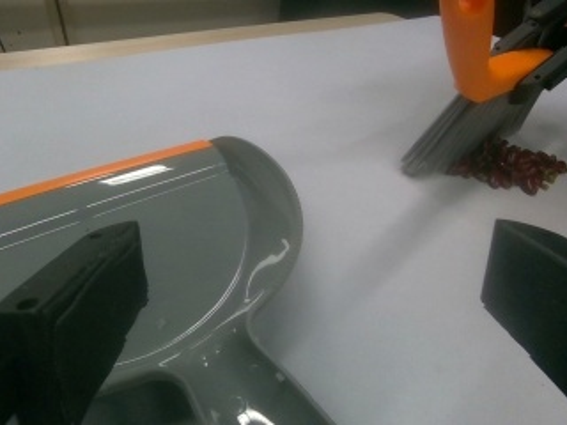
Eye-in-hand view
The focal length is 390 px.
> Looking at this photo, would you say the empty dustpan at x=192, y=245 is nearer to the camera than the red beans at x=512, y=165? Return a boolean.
True
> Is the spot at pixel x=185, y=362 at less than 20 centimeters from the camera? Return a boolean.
True
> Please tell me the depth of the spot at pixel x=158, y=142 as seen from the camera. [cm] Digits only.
25.7
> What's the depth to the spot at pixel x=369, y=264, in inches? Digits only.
7.8
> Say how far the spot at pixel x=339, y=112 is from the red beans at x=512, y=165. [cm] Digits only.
13.7
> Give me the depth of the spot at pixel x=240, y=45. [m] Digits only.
0.413
